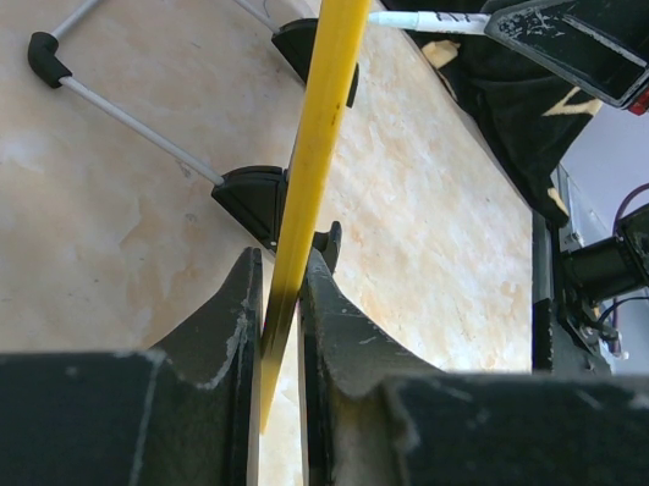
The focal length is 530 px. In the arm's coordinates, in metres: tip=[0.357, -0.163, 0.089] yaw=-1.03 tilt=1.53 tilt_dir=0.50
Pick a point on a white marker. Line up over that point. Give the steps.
White marker: pixel (445, 22)
Spot straight below the gripper: (143, 345)
Error right in the image ≈ 0.090 m
Error up in the image ≈ 0.163 m
Image right, in the arm's axes = (cos(yaw), sin(yaw)) = (cos(-1.03), sin(-1.03)) = (0.515, -0.857)
Image up, in the arm's axes = (-sin(yaw), cos(yaw)) = (0.857, 0.515)
Move = error right × image right + error up × image up = 0.090 × (0.515, -0.857) + 0.163 × (0.857, 0.515) = (0.186, 0.007) m
Target = tip + move = (0.357, -0.163) + (0.186, 0.007) = (0.543, -0.156) m
Distance to move = √(0.186² + 0.007²) = 0.186 m
Lined up before the move (within 0.02 m)? 0.186 ≥ 0.02, so no
